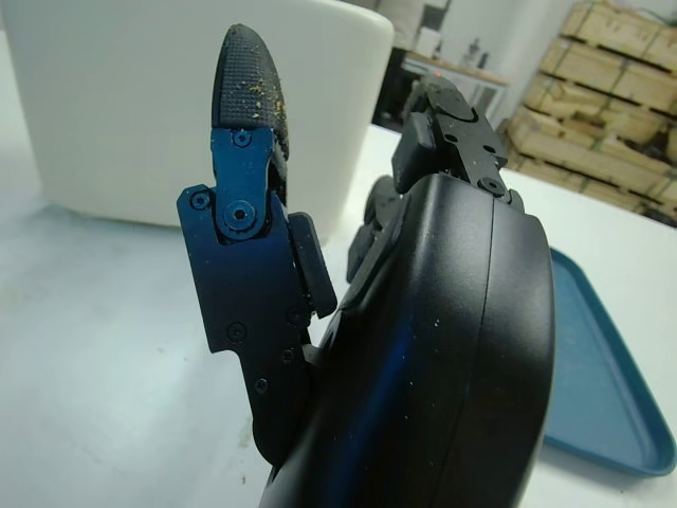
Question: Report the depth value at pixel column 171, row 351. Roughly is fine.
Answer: The distance from the camera to pixel column 171, row 351 is 19 cm.

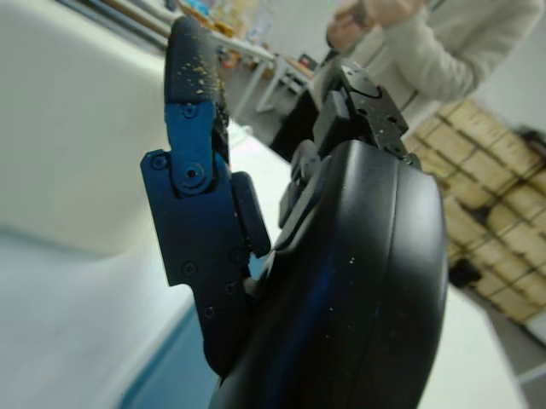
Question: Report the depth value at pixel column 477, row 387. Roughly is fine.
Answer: The distance from the camera to pixel column 477, row 387 is 35 cm.

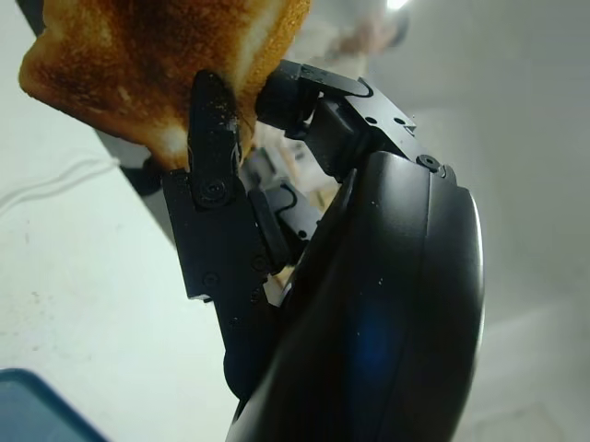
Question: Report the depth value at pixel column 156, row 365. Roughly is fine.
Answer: The distance from the camera to pixel column 156, row 365 is 39 cm.

